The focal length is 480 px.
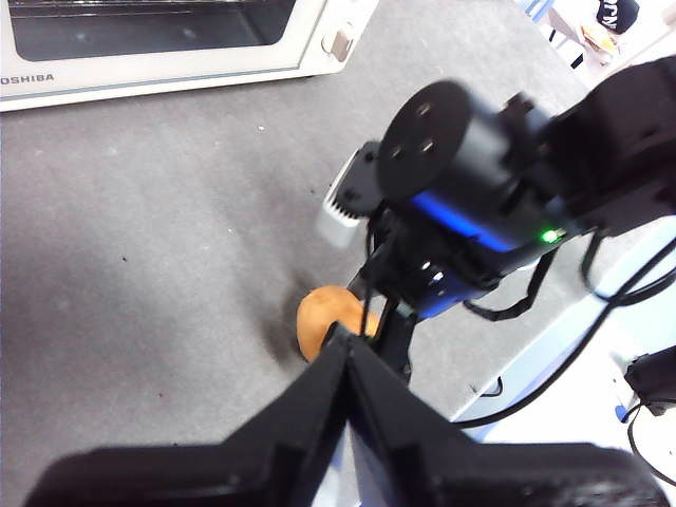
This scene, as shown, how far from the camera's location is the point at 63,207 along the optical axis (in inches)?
14.72

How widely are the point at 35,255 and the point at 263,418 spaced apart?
33.8cm

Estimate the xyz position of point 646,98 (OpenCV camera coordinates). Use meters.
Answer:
(0.128, -0.066, 0.205)

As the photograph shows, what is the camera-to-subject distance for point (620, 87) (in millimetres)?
213

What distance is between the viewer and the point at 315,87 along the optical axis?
557 mm

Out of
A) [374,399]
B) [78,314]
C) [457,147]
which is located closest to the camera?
[374,399]

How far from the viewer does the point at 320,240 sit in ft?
1.513

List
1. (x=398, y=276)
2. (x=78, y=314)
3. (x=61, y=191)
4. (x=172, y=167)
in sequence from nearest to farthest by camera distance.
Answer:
(x=398, y=276)
(x=78, y=314)
(x=61, y=191)
(x=172, y=167)

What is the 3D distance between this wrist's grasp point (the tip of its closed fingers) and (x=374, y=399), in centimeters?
3.1

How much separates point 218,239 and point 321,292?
10.9 centimetres

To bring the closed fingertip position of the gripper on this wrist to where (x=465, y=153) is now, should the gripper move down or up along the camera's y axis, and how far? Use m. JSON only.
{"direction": "up", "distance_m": 0.075}

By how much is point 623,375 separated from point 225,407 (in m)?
0.446

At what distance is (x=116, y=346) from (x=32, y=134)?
192mm

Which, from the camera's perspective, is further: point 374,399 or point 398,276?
point 398,276

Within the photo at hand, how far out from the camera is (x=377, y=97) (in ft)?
1.954

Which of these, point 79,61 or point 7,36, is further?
point 79,61

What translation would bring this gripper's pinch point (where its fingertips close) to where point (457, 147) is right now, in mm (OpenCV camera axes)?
(49, -77, 91)

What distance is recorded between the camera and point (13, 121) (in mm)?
389

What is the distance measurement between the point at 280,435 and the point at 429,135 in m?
0.181

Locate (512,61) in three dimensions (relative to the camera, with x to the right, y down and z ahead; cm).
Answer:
(26.8, -31.0, 77.6)

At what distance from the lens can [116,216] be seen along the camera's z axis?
0.389 m

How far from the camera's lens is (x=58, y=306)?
1.118 feet

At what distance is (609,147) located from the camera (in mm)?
212

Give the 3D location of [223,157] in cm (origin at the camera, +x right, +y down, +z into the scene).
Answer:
(-11.7, -9.2, 45.8)

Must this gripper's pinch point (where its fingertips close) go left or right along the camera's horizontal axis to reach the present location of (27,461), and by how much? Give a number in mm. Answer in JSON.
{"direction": "left", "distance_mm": 197}

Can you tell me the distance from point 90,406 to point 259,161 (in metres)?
0.260

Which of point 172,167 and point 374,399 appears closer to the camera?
point 374,399
